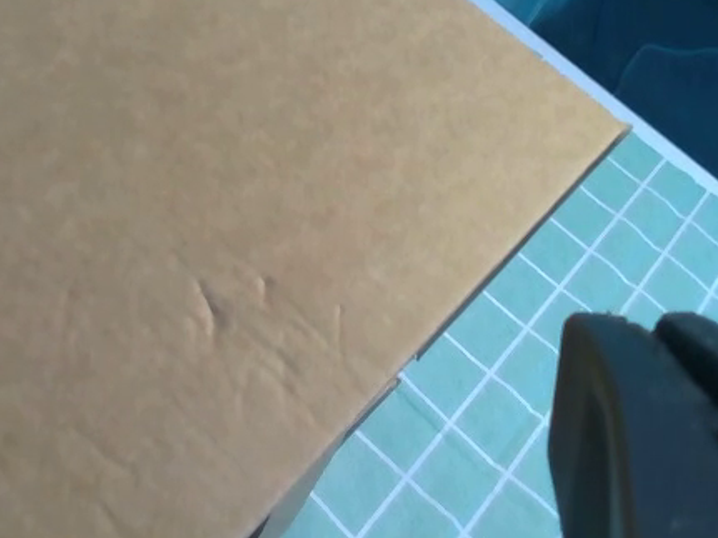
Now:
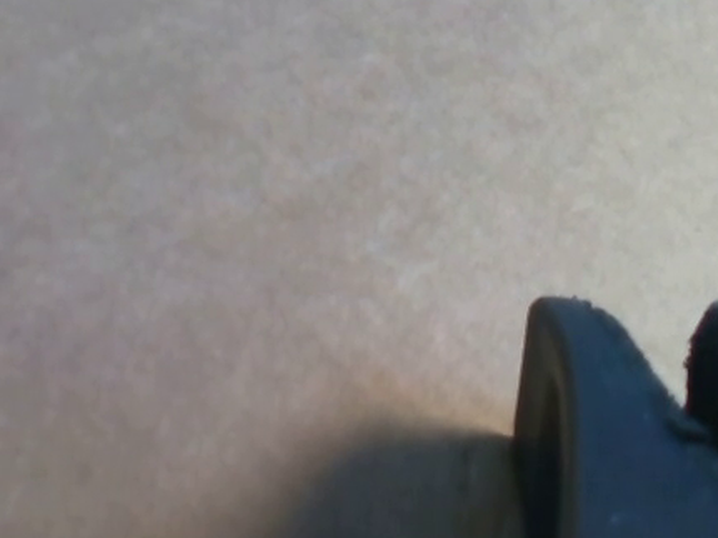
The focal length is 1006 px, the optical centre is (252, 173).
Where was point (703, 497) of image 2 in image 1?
on the gripper
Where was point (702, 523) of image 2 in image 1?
on the gripper
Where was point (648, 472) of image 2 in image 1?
on the gripper
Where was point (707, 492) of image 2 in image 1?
on the gripper
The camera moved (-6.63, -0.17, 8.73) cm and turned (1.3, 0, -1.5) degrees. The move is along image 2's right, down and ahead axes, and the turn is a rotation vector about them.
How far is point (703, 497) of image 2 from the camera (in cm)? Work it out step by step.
Same point in image 1: it moves with the camera, so can't triangulate
Estimated depth ≈ 6.5 cm
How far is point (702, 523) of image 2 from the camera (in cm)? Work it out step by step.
Same point in image 1: it moves with the camera, so can't triangulate
Estimated depth ≈ 5.8 cm
